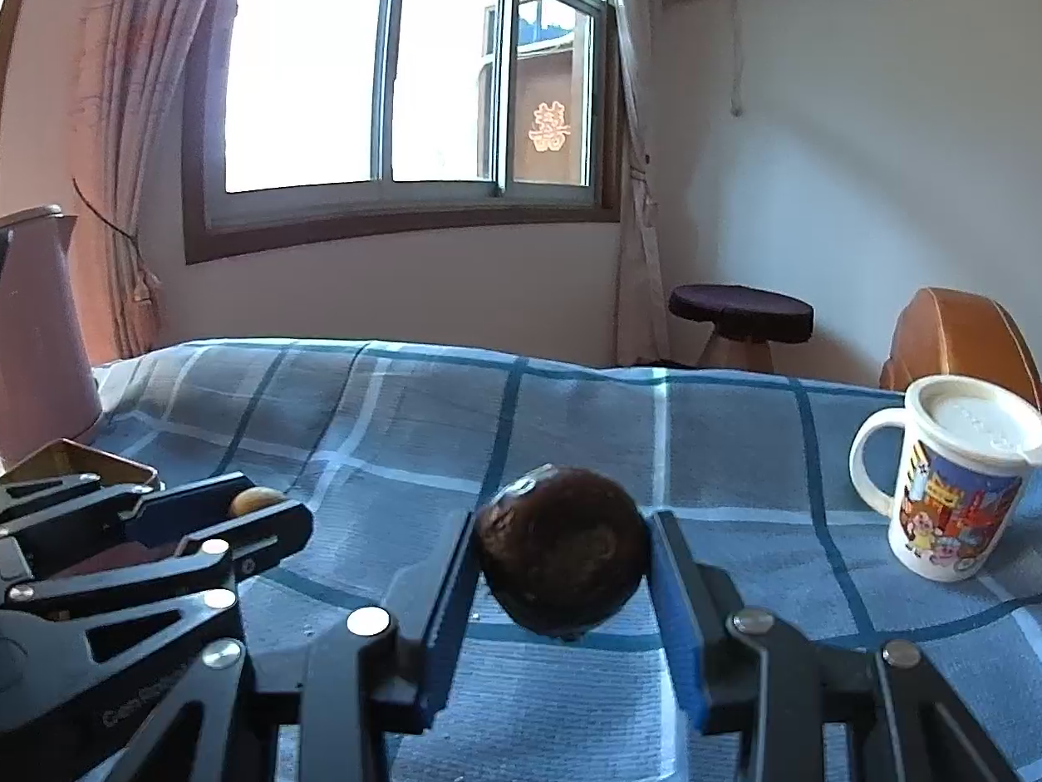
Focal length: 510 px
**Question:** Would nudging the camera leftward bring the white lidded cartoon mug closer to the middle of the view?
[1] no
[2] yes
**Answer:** 1

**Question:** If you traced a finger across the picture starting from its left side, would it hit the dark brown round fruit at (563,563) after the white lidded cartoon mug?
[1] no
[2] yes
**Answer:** 1

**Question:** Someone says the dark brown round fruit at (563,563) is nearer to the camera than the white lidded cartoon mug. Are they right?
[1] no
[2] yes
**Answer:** 2

